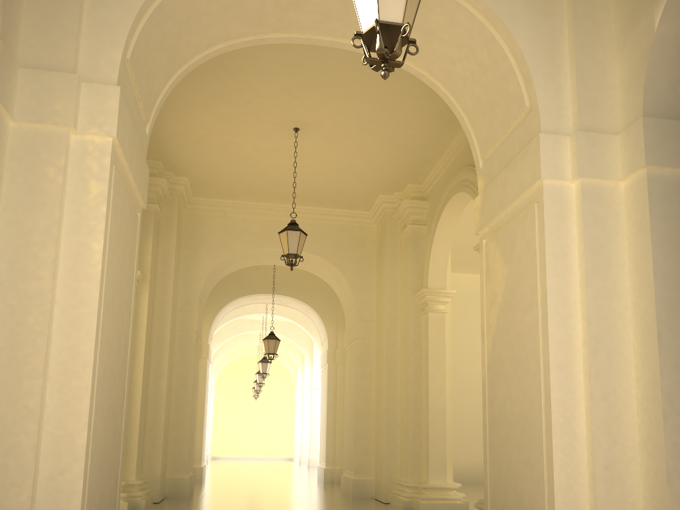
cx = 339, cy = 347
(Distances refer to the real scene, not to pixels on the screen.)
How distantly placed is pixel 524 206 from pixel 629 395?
6.38 ft

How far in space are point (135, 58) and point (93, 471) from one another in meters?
3.47

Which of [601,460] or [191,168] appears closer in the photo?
[601,460]

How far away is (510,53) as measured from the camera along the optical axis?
214 inches

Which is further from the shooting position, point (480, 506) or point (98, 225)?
point (480, 506)

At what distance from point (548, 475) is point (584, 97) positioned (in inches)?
131

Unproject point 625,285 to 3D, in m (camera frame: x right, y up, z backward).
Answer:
(2.43, 0.53, -4.96)

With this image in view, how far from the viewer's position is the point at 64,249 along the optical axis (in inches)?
171

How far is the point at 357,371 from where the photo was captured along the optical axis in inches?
523

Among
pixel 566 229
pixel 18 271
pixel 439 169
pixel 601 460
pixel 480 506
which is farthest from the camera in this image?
pixel 439 169

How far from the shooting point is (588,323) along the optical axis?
4852 mm

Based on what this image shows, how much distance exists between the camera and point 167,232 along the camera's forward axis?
1203cm

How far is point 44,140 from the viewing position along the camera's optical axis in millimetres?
4336

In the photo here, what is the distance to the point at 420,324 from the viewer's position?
11.8 metres

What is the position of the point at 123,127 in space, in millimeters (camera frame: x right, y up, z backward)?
(-1760, 1785, -4720)

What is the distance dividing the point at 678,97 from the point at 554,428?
3.02 meters

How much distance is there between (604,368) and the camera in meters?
4.82

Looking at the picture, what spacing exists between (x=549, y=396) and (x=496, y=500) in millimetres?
1440

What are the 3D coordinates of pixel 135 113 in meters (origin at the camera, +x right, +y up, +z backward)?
(-1.86, 2.13, -5.29)

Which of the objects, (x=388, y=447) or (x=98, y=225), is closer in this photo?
(x=98, y=225)

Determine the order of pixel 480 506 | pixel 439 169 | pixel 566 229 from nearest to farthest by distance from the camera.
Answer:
1. pixel 566 229
2. pixel 480 506
3. pixel 439 169

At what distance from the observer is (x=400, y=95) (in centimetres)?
906

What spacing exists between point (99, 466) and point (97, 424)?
0.38 m
